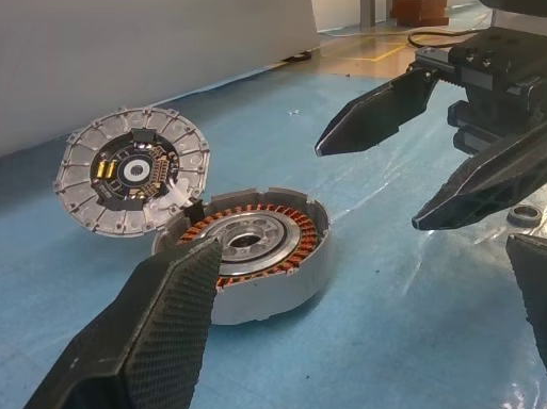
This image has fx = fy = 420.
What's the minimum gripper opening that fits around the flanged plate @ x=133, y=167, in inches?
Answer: 3.5
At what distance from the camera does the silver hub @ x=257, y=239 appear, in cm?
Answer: 22.1
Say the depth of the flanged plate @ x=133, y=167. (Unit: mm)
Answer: 257
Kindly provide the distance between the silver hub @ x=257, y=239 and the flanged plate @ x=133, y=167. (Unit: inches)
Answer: 3.9
